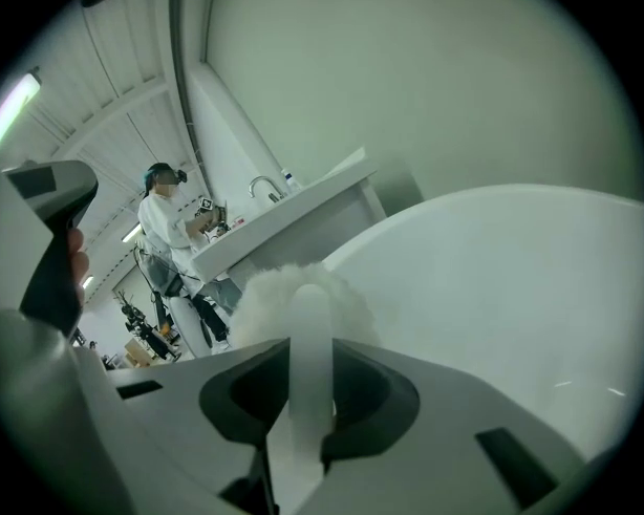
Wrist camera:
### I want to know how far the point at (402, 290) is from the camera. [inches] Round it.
About 9 in.

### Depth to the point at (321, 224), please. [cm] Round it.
About 39 cm.

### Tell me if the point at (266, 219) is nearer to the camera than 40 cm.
Yes.

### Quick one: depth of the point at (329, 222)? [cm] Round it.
About 40 cm.

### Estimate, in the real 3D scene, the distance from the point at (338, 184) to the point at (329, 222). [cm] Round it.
About 10 cm.

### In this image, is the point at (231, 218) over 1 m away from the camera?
Yes.

